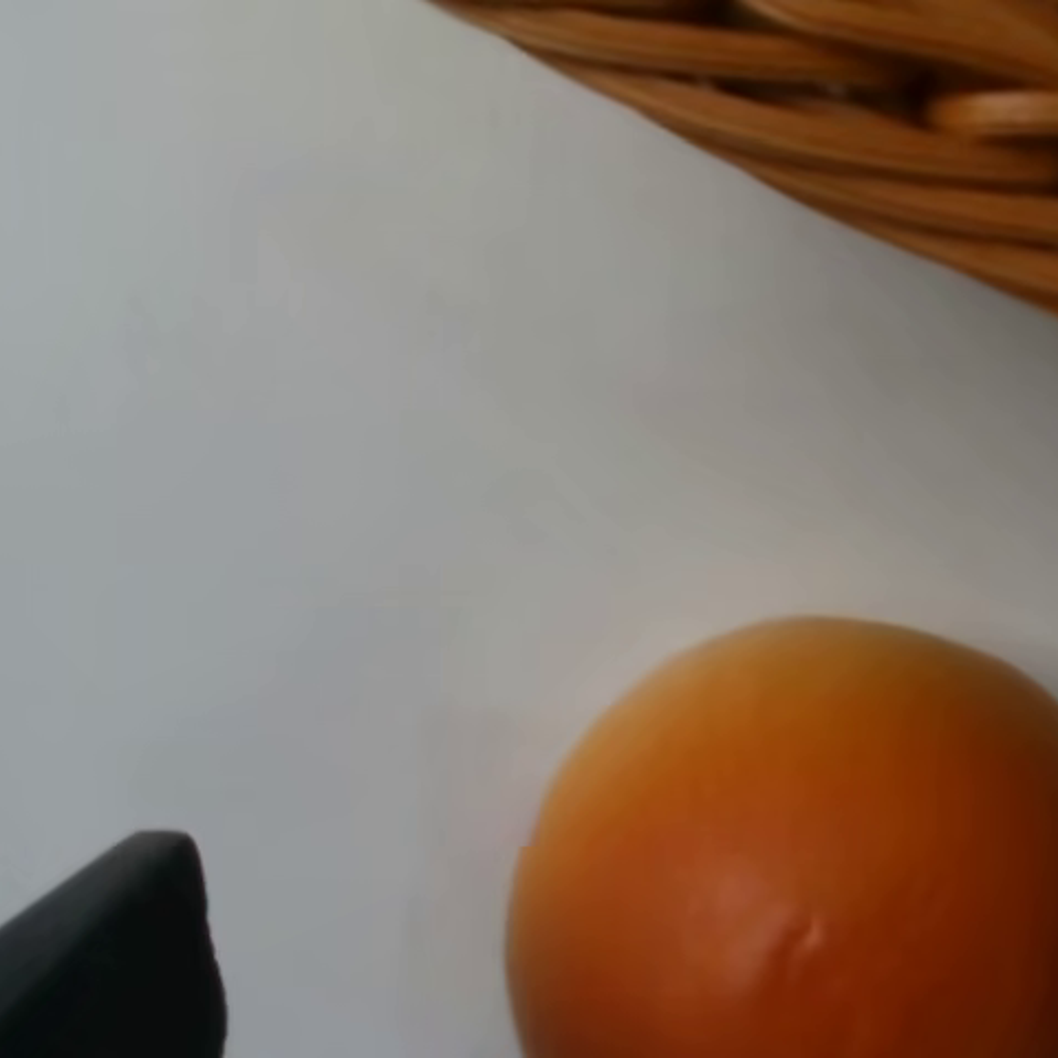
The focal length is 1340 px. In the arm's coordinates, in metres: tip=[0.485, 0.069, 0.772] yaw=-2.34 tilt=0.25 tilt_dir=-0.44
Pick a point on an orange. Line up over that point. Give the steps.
Orange: at (836, 843)
Where the gripper would land: (715, 841)
Gap right in the image: about 0.011 m
Gap up in the image: about 0.001 m
Image right, in the arm's axes = (cos(yaw), sin(yaw)) = (cos(-2.34), sin(-2.34)) = (-0.696, -0.718)
Image up, in the arm's axes = (-sin(yaw), cos(yaw)) = (0.718, -0.696)
Move = gap right * image right + gap up * image up = 0.011 * (-0.696, -0.718) + 0.001 * (0.718, -0.696) = (-0.007, -0.009) m
Goal = tip + move = (0.485, 0.069) + (-0.007, -0.009) = (0.478, 0.060) m
Length of the move = sqrt((-0.007)^2 + (-0.009)^2) = 0.011 m
Lined up before the move (within 0.02 m)? 0.011 < 0.02, so yes
